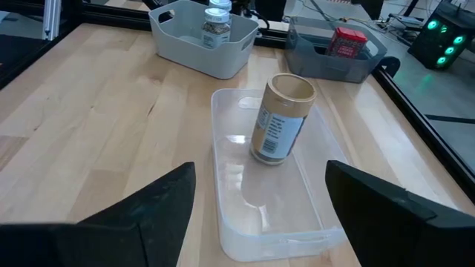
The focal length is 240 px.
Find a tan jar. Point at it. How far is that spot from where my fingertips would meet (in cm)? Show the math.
Where the fingertips would meet: at (260, 174), depth: about 10.9 cm
Tan jar: at (280, 118), depth: about 27.6 cm
Forward = object depth - fingertip depth = 27.6 - 10.9 = 16.7 cm
Right of the fingertips: about 3.9 cm
Down from the fingertips: about -3.6 cm
Total distance = sqrt(forward^2 + right^2 + down^2) = sqrt(16.7^2 + 3.9^2 + (-3.6)^2) = 17.5 cm
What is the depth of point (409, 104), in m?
0.49
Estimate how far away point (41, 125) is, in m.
0.33
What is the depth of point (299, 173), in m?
0.34
